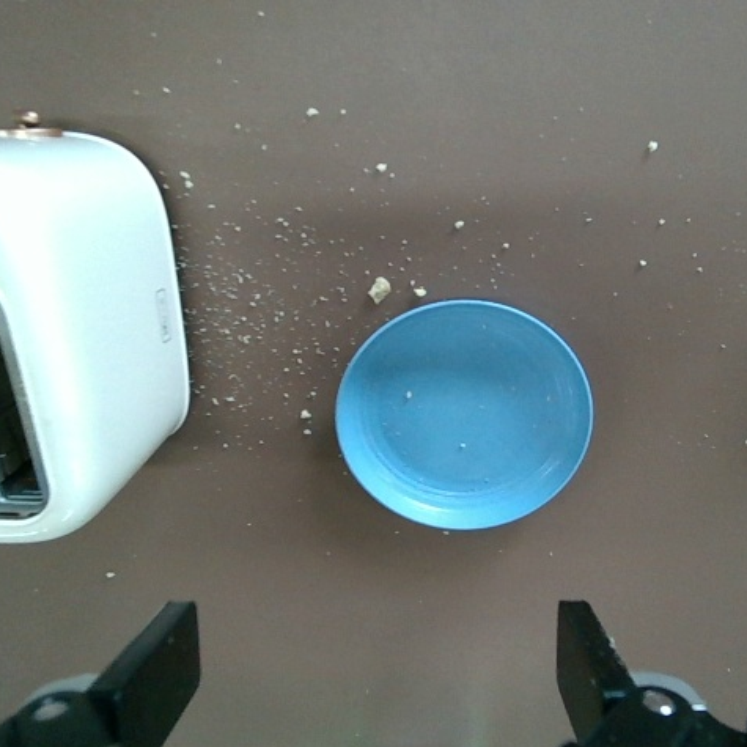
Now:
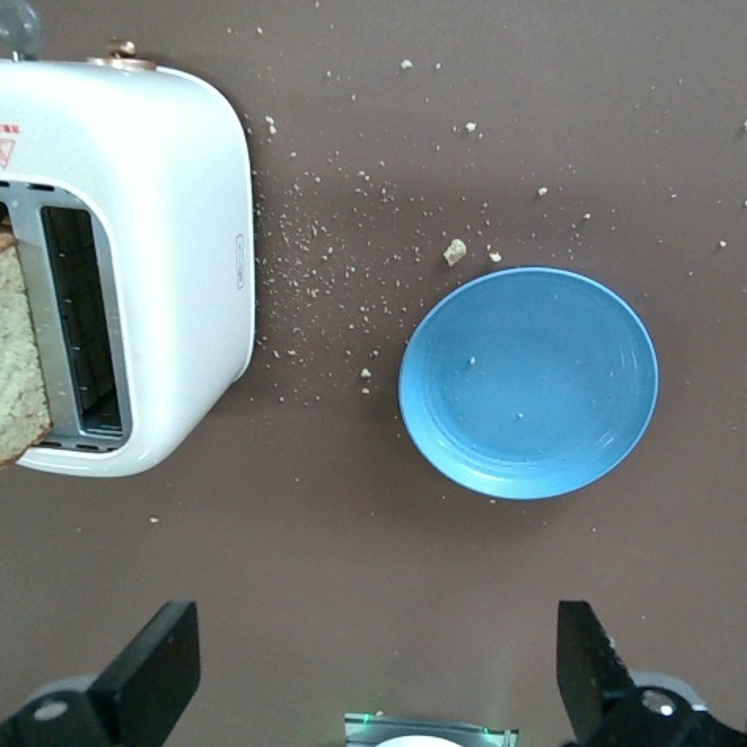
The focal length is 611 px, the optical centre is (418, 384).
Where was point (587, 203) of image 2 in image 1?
[504, 233]
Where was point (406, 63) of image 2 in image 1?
[312, 111]
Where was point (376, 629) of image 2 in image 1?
[345, 669]
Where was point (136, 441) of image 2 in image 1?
[55, 504]
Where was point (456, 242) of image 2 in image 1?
[380, 280]
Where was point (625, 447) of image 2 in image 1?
[568, 470]
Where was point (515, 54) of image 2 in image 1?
[416, 95]
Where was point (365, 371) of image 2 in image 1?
[305, 413]
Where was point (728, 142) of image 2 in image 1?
[636, 165]
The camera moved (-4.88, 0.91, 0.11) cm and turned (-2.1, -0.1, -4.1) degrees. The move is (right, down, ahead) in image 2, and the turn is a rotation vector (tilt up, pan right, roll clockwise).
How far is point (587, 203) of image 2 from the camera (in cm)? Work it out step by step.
Match in image 1: (504, 233)
Lens distortion: small
With the camera's turn undone = (504, 233) rotated by (2.1, 0.1, 4.1) degrees = (517, 216)
Disparity in x = 517 − 587 = -70 px
Pixels from centre = 517 − 418 = 99 px
Depth = (focal length × move right − pixels from centre × move ahead) ÷ disparity = (611 × (-4.88) − 99 × 0.11) ÷ (-70) = (-2981.68 − 10.89) ÷ (-70) = -2992.57 ÷ (-70) = 42.8 cm
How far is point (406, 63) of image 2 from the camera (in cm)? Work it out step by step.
Match in image 1: (312, 111)
Lens distortion: small
With the camera's turn undone = (312, 111) rotated by (2.1, 0.1, 4.1) degrees = (332, 77)
Disparity in x = 332 − 406 = -74 px
Pixels from centre = 332 − 418 = -86 px
Depth = (focal length × move right − pixels from centre × move ahead) ÷ disparity = (611 × (-4.88) − (-86) × 0.11) ÷ (-74) = (-2981.68 − (-9.46)) ÷ (-74) = -2972.22 ÷ (-74) = 40.2 cm
